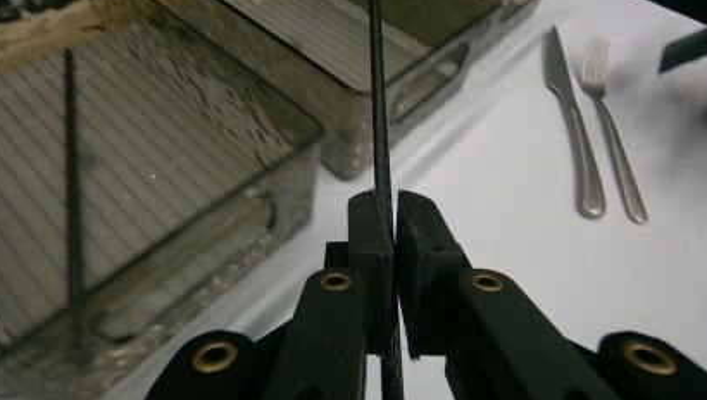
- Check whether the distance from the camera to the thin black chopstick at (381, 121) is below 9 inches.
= Yes
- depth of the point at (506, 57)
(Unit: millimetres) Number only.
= 348
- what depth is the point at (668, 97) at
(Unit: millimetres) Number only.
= 345
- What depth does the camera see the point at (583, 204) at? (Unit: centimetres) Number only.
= 25.9
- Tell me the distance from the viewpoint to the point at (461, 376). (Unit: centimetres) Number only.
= 7.1
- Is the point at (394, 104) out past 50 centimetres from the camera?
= No
